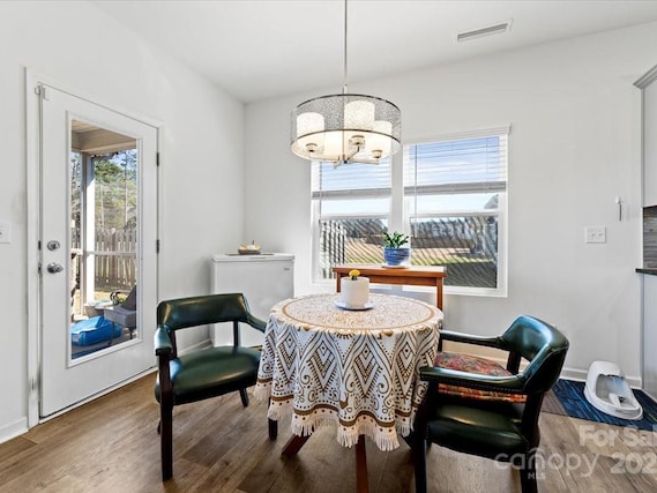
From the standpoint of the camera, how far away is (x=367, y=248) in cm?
336

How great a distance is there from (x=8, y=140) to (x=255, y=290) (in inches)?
80.8

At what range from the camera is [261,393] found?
1548 mm

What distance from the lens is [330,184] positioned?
3.53 metres

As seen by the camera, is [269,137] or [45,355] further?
[269,137]

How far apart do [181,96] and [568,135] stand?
338 centimetres

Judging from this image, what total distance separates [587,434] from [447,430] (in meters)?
1.33

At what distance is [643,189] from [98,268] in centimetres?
413

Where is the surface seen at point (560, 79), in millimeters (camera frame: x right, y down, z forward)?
(1918, -1382, 2670)

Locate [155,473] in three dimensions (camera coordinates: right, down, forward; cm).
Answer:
(-84, 111, 158)

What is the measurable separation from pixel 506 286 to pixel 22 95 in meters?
3.72

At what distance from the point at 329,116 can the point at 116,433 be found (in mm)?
2184

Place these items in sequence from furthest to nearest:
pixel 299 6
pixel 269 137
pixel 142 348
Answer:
pixel 269 137, pixel 142 348, pixel 299 6

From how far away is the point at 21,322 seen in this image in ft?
6.32

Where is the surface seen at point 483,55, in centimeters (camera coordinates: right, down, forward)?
(138, -170, 289)

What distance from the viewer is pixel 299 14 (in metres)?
2.35

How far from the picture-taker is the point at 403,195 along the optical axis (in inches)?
127

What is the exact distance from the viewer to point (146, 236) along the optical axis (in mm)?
2695

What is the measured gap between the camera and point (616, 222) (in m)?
2.54

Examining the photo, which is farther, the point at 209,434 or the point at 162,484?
the point at 209,434

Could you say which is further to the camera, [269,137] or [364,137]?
[269,137]

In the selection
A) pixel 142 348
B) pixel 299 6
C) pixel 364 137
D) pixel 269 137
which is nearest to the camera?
pixel 364 137

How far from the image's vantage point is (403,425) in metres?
1.32
